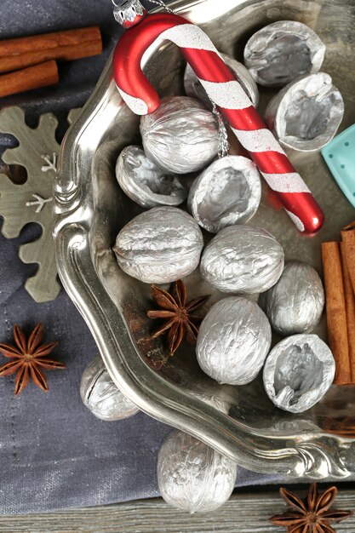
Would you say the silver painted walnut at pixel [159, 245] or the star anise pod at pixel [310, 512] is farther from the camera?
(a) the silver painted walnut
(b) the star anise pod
b
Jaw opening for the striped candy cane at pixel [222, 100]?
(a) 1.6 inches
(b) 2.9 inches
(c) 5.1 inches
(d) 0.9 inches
a
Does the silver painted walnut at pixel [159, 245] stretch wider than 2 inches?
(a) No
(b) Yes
a
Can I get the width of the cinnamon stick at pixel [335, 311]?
0.3 inches
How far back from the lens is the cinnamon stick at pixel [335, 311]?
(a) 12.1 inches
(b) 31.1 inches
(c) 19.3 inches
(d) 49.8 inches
c
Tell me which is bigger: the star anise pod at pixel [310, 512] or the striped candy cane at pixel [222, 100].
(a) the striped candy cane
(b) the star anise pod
a
